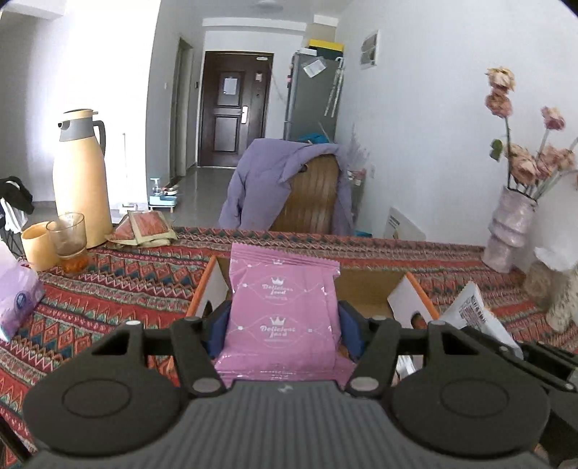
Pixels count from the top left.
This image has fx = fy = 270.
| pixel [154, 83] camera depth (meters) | 2.2 |
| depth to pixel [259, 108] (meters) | 4.2 |
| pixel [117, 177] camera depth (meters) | 2.4 |
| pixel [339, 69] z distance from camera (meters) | 2.5 |
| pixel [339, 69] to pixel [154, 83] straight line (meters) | 2.0 |
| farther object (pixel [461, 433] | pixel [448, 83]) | pixel [448, 83] |
